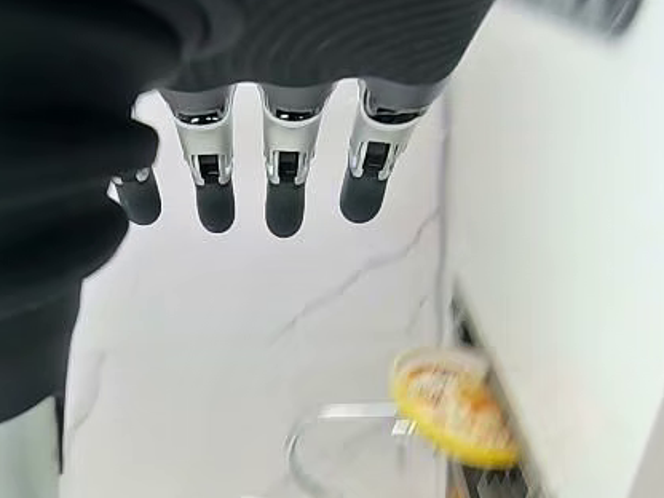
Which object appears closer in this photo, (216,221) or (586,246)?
(216,221)

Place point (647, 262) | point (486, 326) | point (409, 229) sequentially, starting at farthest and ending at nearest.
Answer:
point (409, 229) > point (486, 326) > point (647, 262)

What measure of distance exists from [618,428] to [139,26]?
13.56 inches

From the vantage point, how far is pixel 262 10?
0.072 m

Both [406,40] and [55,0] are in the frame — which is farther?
[406,40]

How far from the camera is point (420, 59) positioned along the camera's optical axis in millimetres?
94

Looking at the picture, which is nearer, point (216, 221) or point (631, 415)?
point (216, 221)

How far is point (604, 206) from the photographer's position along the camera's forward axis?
0.319 meters

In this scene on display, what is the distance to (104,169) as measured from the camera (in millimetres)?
55

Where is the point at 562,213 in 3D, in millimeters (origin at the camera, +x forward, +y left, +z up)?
(375, -151, 22)

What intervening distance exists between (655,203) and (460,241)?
42.1 cm

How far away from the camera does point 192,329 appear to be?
937 mm

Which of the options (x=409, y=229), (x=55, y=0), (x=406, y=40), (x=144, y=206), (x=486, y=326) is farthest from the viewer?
(x=409, y=229)

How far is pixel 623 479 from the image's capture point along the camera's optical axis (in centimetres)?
31.5

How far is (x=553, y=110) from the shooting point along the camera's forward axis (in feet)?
1.279

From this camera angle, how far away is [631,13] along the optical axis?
0.951 ft

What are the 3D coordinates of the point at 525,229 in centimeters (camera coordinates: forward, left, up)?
(44.7, -15.4, 1.4)

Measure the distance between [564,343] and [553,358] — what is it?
26mm

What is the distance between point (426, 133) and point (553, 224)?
15.25 inches

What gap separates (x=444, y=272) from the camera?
2.659 feet

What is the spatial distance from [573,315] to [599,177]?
3.59 inches

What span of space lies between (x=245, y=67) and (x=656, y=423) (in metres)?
0.296

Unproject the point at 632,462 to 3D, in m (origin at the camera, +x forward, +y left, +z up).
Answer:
(0.305, -0.166, -0.121)
